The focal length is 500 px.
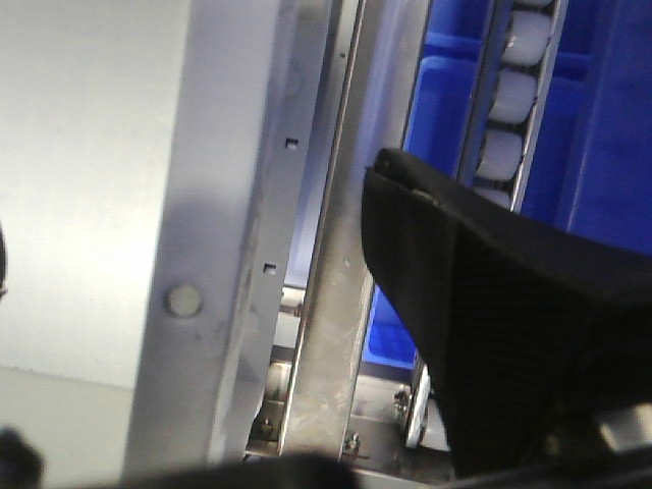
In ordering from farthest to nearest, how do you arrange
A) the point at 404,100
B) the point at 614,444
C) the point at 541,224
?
1. the point at 404,100
2. the point at 541,224
3. the point at 614,444

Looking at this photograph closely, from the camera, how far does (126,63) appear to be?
0.29m

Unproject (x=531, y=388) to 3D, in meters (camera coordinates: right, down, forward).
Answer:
(0.028, 0.022, 0.068)

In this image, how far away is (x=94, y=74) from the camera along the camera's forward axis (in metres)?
0.29

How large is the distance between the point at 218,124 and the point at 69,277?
24.0 cm

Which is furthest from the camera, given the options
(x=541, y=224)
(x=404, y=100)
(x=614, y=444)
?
(x=404, y=100)

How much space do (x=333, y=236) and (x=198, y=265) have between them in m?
0.16

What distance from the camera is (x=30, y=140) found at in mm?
294

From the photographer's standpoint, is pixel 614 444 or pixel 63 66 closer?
pixel 614 444

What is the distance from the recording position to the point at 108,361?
11.88 inches

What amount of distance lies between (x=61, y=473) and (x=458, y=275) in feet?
0.72

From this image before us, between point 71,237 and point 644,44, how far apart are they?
326 millimetres

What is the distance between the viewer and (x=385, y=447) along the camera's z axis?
303 millimetres

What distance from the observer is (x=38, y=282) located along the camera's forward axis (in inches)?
11.88

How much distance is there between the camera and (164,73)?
0.29 m

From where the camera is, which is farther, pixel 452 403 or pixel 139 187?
pixel 139 187

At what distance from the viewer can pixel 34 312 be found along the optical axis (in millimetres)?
302

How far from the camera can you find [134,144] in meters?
0.29

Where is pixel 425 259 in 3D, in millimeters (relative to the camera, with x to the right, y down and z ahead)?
(20, 6, 99)

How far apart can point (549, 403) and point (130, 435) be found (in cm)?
8.9

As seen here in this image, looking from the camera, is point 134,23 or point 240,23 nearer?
point 240,23

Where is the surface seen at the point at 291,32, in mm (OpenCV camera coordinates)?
(-8, -46, 119)

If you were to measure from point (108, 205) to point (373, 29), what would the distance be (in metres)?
0.18
